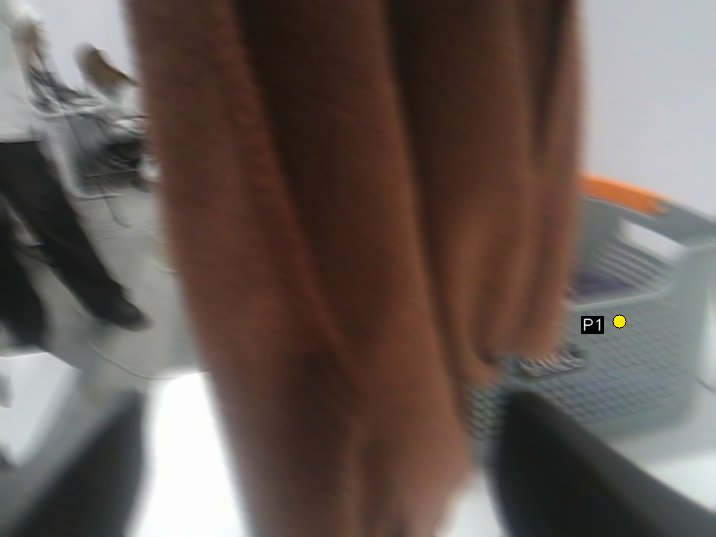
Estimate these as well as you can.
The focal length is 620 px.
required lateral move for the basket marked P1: right
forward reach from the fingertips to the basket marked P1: 33.7 cm
